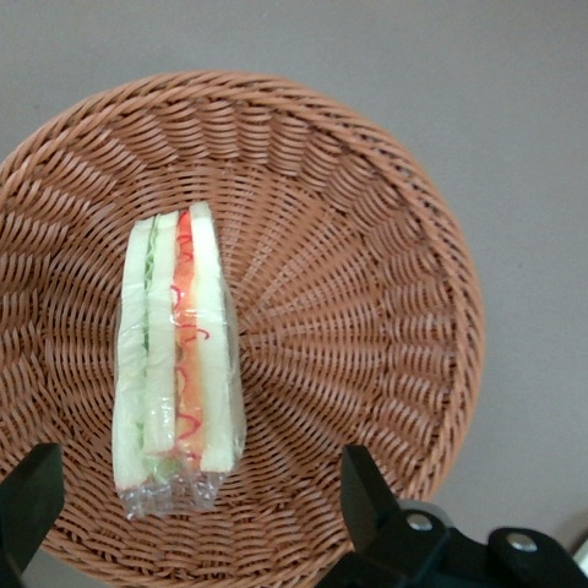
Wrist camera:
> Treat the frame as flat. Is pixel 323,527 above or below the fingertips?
Below.
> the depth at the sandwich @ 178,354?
0.209 meters.
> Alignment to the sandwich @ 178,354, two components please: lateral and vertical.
Left 0.015 meters, up 0.021 meters.
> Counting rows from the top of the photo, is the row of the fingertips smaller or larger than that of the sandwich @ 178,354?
Larger.
